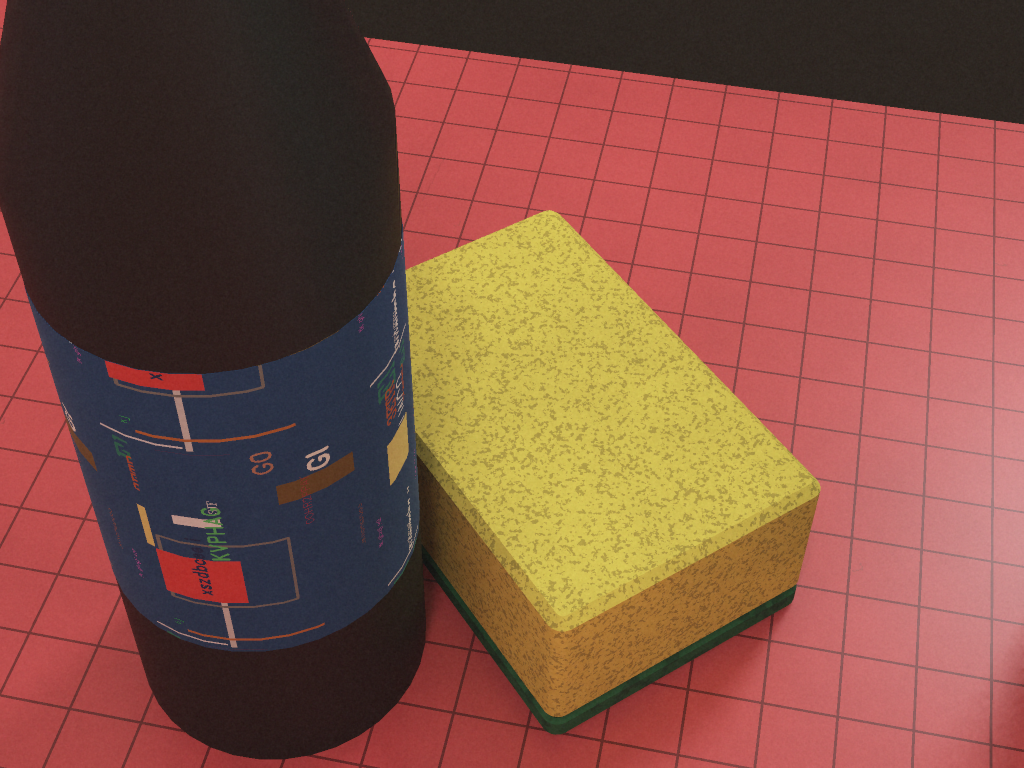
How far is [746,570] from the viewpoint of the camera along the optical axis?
12.53 inches

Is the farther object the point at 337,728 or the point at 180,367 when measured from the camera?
the point at 337,728

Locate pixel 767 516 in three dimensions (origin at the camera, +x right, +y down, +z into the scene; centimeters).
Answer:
(5.0, 2.6, 30.9)

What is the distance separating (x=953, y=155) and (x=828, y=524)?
0.14m

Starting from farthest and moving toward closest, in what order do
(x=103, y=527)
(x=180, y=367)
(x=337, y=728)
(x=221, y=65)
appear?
1. (x=337, y=728)
2. (x=103, y=527)
3. (x=180, y=367)
4. (x=221, y=65)

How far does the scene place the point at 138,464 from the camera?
0.25 metres

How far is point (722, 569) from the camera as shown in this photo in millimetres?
312

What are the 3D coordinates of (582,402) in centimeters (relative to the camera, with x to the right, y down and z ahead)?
(1.5, 0.4, 32.7)

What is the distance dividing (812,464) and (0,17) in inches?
11.27

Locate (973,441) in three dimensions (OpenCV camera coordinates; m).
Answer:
(0.109, 0.014, 0.374)

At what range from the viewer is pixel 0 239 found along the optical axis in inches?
16.47

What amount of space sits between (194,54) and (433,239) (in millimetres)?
218

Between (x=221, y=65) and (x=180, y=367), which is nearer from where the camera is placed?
(x=221, y=65)

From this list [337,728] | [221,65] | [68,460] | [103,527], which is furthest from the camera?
[68,460]

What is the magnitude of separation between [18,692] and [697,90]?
0.838 ft

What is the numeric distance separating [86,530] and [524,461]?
10.7 cm

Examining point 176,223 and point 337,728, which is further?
point 337,728

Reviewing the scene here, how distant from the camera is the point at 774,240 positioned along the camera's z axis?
42.0cm

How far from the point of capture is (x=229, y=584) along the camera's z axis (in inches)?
10.69

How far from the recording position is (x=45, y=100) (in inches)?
8.22

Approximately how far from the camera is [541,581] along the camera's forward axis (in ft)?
0.97

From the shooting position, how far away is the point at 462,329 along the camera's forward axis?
341 mm

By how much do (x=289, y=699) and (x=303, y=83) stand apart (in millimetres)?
135
